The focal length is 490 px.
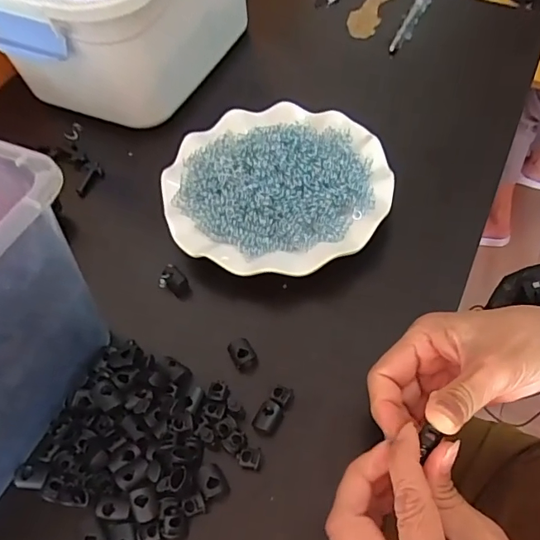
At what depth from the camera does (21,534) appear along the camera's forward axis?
1.018 feet

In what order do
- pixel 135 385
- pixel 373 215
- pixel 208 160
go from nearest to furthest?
pixel 135 385 < pixel 373 215 < pixel 208 160

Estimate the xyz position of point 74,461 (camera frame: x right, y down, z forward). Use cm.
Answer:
(-12.0, 12.4, 31.7)

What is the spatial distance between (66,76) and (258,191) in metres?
0.202

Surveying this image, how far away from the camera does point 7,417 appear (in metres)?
0.296

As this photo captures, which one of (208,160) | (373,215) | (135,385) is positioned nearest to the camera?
(135,385)

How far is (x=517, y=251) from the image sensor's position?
1.217 meters

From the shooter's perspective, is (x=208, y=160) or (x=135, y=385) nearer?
(x=135, y=385)

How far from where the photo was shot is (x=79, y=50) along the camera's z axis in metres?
0.451

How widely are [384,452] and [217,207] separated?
9.56 inches

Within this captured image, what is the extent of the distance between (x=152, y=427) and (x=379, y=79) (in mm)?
460

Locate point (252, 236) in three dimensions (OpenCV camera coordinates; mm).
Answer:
(-9, -23, 393)

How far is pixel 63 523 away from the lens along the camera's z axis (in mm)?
314

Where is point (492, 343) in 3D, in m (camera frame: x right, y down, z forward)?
(0.124, 0.041, 0.247)

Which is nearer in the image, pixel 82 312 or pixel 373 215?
pixel 82 312

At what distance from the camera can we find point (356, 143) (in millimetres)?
436

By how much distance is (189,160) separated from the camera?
0.445 m

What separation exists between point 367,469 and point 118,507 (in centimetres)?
16.0

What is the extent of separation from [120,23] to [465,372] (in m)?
0.364

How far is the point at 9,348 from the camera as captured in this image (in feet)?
0.927

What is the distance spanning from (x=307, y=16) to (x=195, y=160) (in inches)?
11.15

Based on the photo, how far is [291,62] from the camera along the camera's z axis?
611mm
